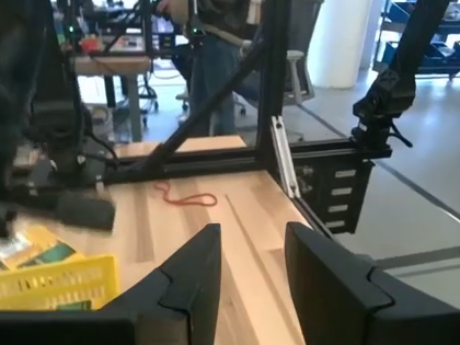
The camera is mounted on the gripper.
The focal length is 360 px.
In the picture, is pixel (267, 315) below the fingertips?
Yes.

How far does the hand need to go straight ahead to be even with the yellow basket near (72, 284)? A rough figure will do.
8 in or so.

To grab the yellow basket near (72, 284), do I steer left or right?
Left, as far as I can tell.

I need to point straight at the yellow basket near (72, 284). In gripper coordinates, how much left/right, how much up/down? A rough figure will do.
It's 7 in to the left and 7 in down.

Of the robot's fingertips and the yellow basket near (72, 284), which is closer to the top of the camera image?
The robot's fingertips are nearer the top of the camera image than the yellow basket near (72, 284).

